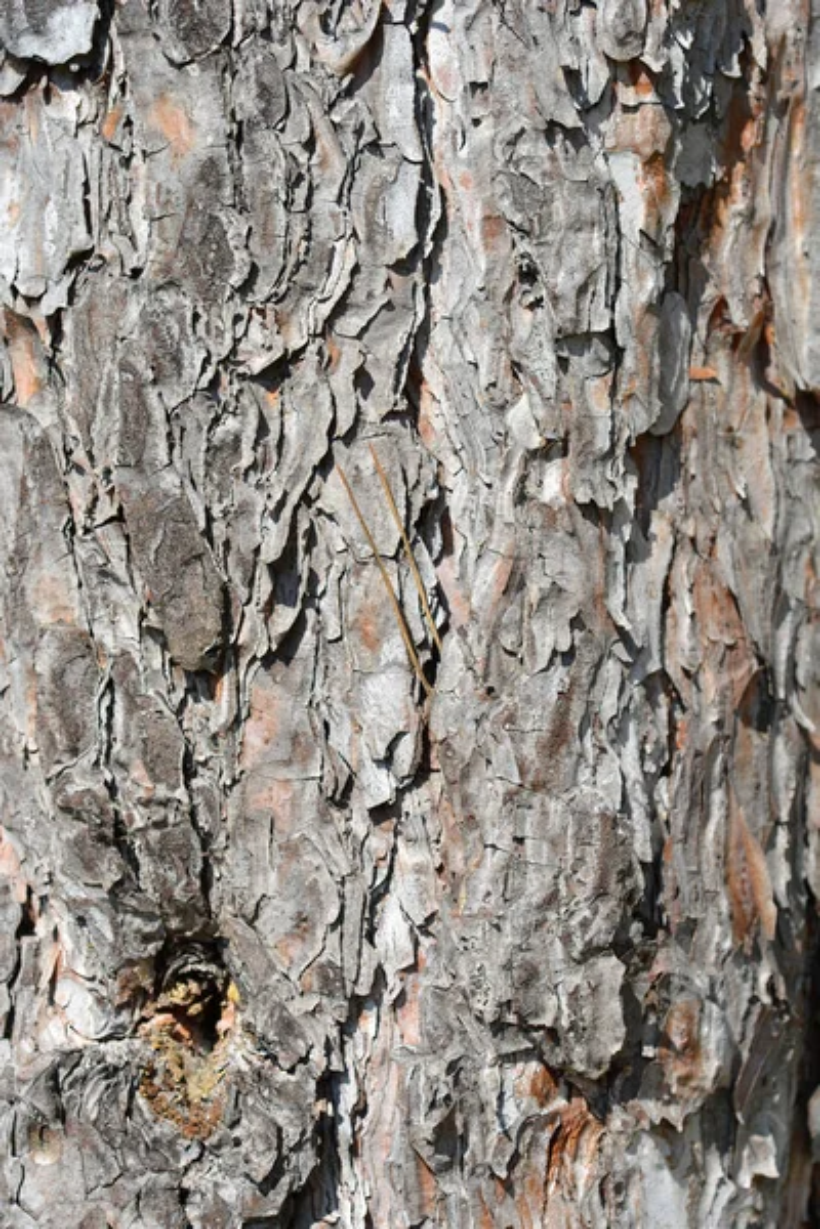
### Compute the real length of the thin dry stick @ <386, 584>. [millimetres] Number only.
105

### I'd like the distance from the camera to the thin dry stick @ <386, 584>. [millimetres] Number only.
953

